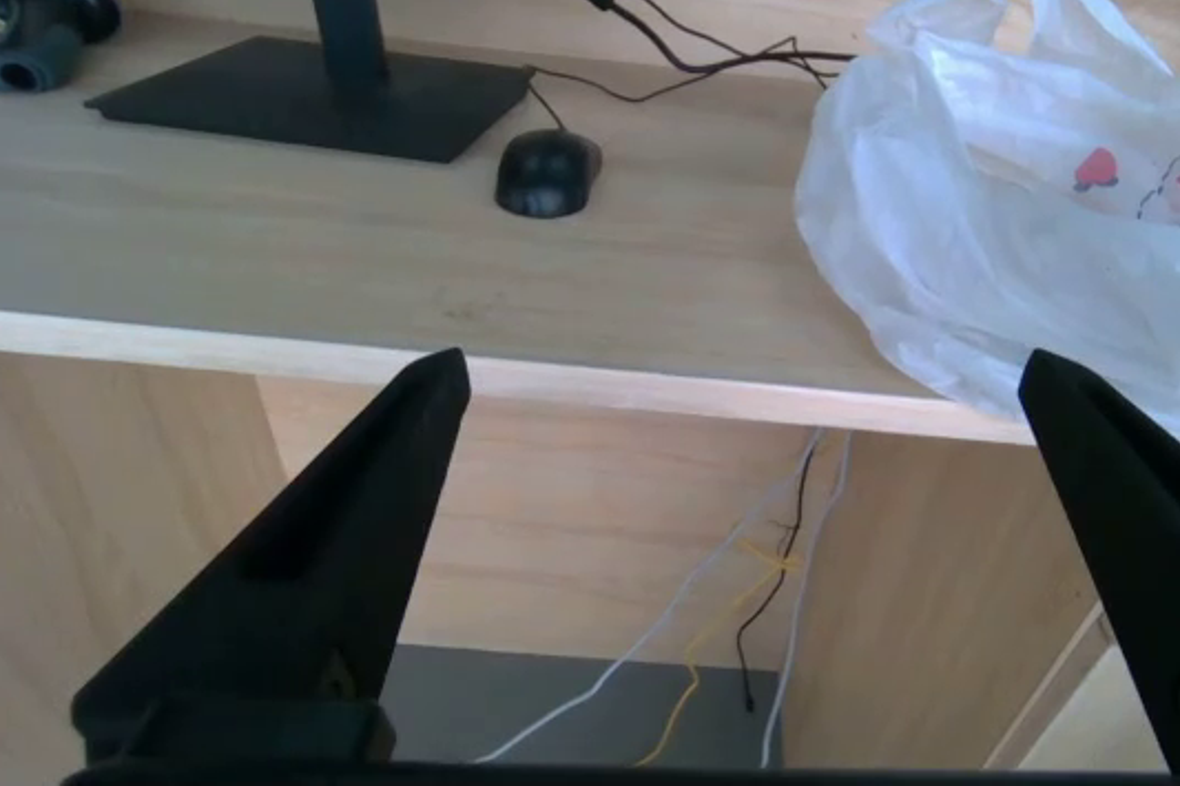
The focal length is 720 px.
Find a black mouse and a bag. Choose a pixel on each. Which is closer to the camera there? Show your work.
Black mouse: at (552, 158), depth ≈ 40.4 cm
Bag: at (1054, 207), depth ≈ 25.2 cm
Compare the depths: 25.2 < 40.4
Closer to the camera: bag
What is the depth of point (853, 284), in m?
0.315
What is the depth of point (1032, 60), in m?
0.459
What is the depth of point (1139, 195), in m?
0.441
